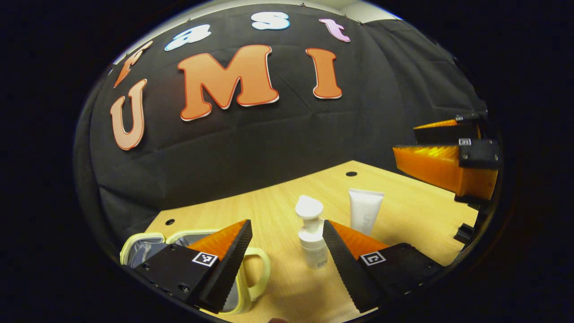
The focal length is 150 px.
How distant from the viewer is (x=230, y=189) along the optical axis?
61.9 centimetres

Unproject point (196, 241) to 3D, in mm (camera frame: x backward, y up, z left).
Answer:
(-300, -256, 263)

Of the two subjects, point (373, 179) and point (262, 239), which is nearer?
point (262, 239)

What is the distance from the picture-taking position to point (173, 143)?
0.443 m

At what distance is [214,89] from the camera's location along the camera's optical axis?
0.421 m

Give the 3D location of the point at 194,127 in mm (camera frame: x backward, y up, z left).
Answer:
(-455, 158, 353)

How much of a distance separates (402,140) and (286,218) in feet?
2.770

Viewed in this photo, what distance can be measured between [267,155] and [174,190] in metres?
0.497

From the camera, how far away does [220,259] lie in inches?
2.60

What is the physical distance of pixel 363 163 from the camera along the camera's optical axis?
80.3 cm

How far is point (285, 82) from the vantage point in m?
0.500

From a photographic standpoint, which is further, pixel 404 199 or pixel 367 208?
pixel 404 199

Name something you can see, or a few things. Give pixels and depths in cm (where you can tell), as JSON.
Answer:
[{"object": "small suitcase", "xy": [148, 242]}, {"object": "white tube", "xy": [365, 216], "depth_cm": 20.9}, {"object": "wooden table", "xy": [278, 202], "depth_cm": 53.1}, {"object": "white pump bottle", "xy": [309, 237], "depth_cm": 18.9}]

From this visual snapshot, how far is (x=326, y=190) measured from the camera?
21.57 inches

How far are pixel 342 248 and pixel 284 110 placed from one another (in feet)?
1.863

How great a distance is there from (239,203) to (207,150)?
0.927 ft

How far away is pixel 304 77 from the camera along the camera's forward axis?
510 mm

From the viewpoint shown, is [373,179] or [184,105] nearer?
[184,105]
